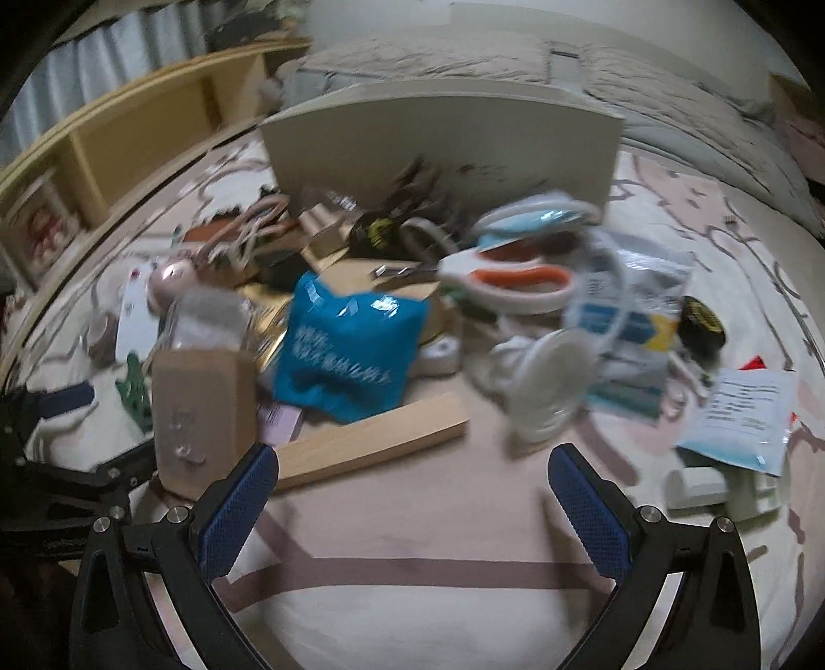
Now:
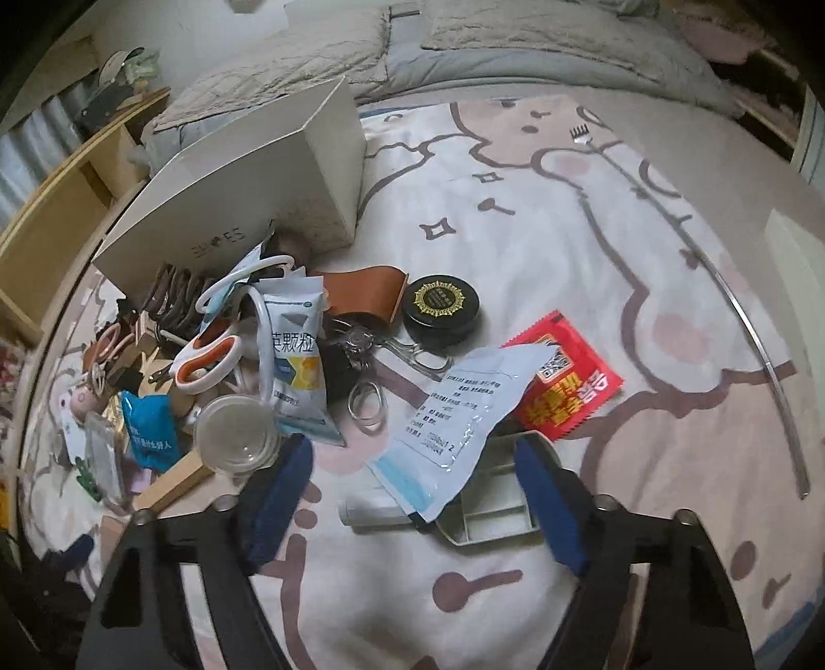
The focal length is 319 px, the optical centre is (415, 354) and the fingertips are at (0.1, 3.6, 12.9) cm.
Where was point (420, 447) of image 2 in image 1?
[742, 428]
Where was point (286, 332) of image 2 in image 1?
[647, 288]
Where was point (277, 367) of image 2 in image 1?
[626, 321]
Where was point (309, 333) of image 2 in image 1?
[675, 299]
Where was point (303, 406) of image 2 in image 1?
[651, 371]
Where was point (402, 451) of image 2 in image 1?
[722, 433]
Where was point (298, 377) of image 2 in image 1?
[657, 338]
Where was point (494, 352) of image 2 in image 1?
[743, 371]
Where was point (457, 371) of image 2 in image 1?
[726, 378]
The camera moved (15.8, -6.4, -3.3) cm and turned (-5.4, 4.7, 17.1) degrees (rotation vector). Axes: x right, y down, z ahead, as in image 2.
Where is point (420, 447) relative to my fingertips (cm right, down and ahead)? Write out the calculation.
In image 1: (742, 428)
Lens distortion: too large to triangulate
Depth ≈ 14.2 cm
Right of the camera ≈ 0.3 cm
Down from the camera ≈ 4.3 cm
From the fingertips = (right, down, depth) - fingertips = (0.3, 4.3, 14.2) - (0.1, 3.6, 12.9) = (0.2, 0.7, 1.3) cm
Between the fingers? maybe
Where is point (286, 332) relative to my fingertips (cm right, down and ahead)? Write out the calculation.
In image 1: (647, 288)
Lens distortion: too large to triangulate
Depth ≈ 15.7 cm
Right of the camera ≈ -6.7 cm
Down from the camera ≈ -1.1 cm
From the fingertips = (right, down, depth) - fingertips = (-6.7, -1.1, 15.7) - (0.1, 3.6, 12.9) = (-6.8, -4.7, 2.8) cm
Between the fingers? no
